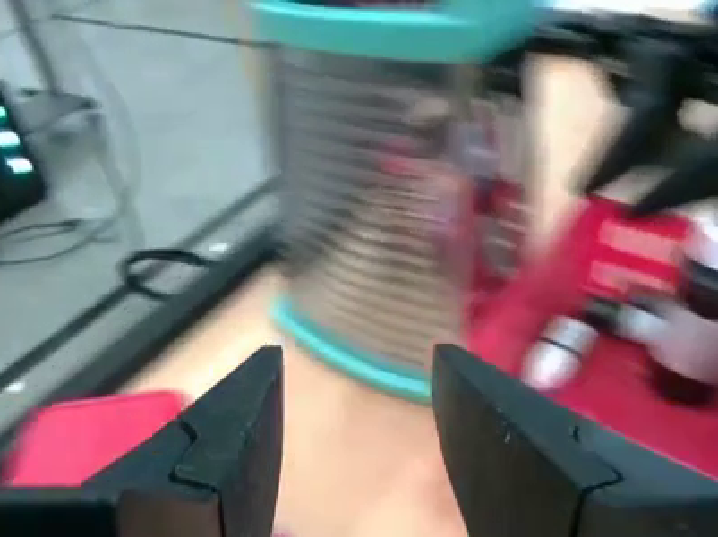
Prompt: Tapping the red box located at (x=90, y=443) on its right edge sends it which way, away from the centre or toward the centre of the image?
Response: away from the centre

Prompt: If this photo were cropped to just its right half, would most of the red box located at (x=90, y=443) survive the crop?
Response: no

